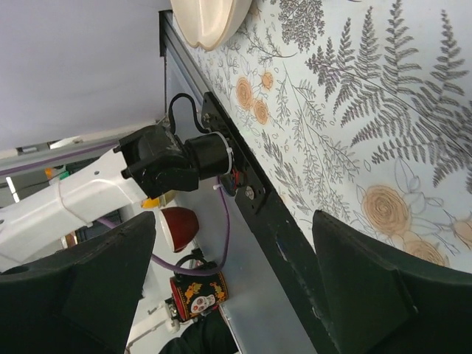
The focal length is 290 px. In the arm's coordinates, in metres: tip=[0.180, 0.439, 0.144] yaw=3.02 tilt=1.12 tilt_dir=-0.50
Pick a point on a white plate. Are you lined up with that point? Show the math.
White plate: pixel (207, 22)
Where the gripper would land if lowered vertically: (396, 165)
Offset right in the picture ≈ -0.236 m
Offset up in the picture ≈ 0.081 m
Picture right, in the arm's axes = (cos(yaw), sin(yaw)) = (cos(3.02), sin(3.02)) = (-0.993, 0.121)
Picture up, in the arm's axes = (-sin(yaw), cos(yaw)) = (-0.121, -0.993)
Move = offset right × picture right + offset up × picture up = -0.236 × (-0.993, 0.121) + 0.081 × (-0.121, -0.993) = (0.225, -0.109) m
Target = tip + move = (0.180, 0.439) + (0.225, -0.109) = (0.405, 0.330) m
Distance to move = √(0.225² + (-0.109)²) = 0.250 m
Lined up (within 0.02 m)? 0.250 ≥ 0.02, so no
